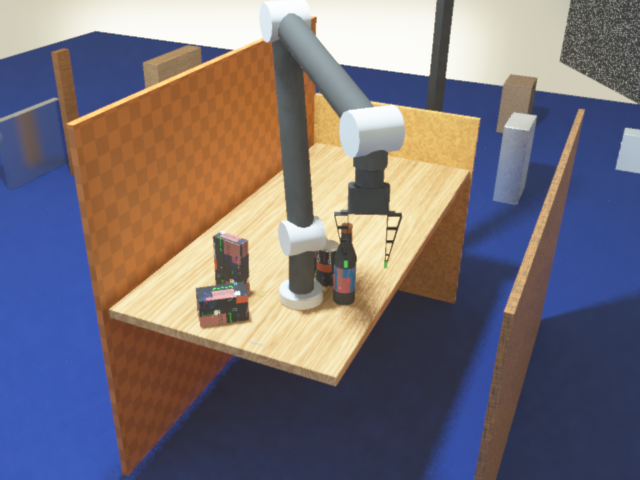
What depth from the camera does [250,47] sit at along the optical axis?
231.7cm

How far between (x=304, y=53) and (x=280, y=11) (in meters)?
0.163

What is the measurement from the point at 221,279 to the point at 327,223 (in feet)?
1.655

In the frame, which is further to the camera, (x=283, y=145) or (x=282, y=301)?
(x=282, y=301)

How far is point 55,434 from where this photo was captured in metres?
2.326

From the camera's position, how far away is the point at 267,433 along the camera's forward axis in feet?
7.708

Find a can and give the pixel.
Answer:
(326, 263)

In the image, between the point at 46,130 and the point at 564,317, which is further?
the point at 46,130

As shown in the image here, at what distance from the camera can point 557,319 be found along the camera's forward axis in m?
2.960

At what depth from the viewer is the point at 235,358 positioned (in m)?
2.691

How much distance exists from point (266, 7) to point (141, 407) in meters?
1.250

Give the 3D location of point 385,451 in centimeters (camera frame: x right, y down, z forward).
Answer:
(21.2, 68.5, 229.0)

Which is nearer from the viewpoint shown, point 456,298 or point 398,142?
point 398,142

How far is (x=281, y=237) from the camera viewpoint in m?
1.849

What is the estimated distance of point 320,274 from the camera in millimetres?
1978

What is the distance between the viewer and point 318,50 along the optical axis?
1.534 meters

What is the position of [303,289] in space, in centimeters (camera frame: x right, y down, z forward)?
(-4.4, 13.2, 188.9)

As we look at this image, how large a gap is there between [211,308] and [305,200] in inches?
14.34

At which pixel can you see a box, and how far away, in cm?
[231,259], 190.8 cm
